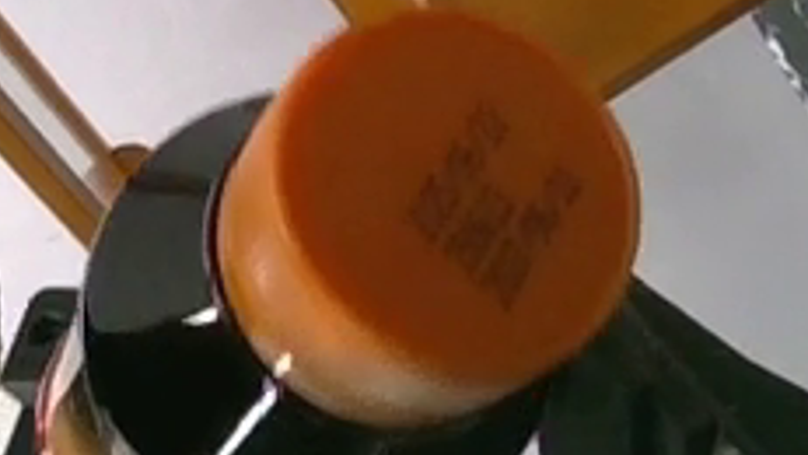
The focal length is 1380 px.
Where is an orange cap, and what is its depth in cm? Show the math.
Position in the image: (431, 197)
Edges: (277, 371), (574, 74)
Size in the image = sqrt((574 - 277)**2 + (371 - 74)**2) = 420 px
Physical size ~ 3.1 cm
Distance = focal length * physical size / size in the image = 1380 * 3.1 / 420 = 10.2 cm
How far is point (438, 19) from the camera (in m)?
0.10
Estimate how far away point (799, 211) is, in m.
0.70
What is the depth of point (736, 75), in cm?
69.3
